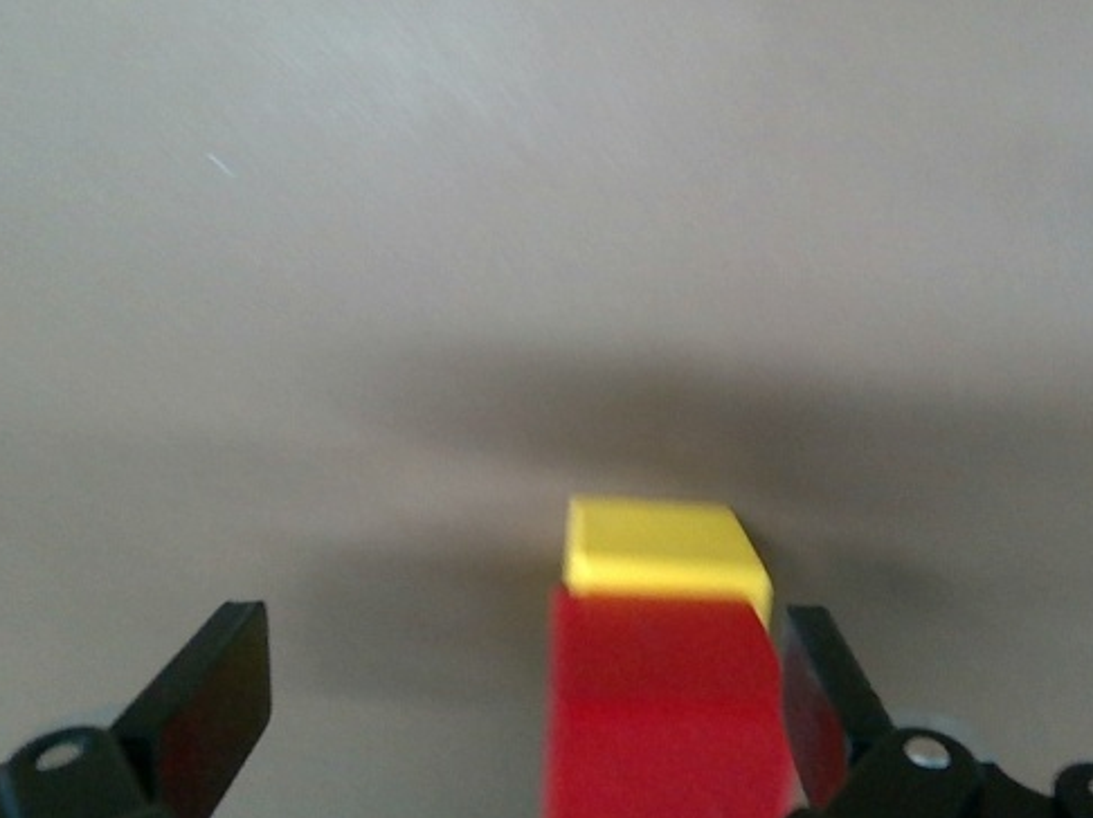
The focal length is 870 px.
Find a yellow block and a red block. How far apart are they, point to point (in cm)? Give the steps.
Yellow block: pixel (628, 544), depth ~ 24.1 cm
Red block: pixel (669, 733), depth ~ 18.4 cm
Difference in the image plane ~ 2.5 cm
Depth difference = 24.1 - 18.4 = 5.7 cm
Distance = sqrt(difference in the image plane**2 + depth difference**2) = sqrt(2.5**2 + 5.7**2) = 6.2 cm
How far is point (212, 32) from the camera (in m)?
0.250
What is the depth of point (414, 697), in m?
0.274
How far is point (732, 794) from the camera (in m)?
0.186
